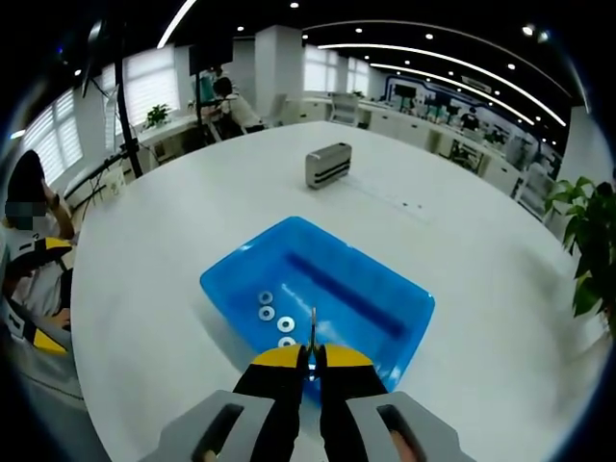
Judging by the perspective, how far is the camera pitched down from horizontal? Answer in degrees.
Roughly 40 deg.

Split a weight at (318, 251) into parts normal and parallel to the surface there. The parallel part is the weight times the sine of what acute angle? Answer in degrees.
Roughly 83 deg.

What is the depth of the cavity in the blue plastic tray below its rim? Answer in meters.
Roughly 0.050 m.

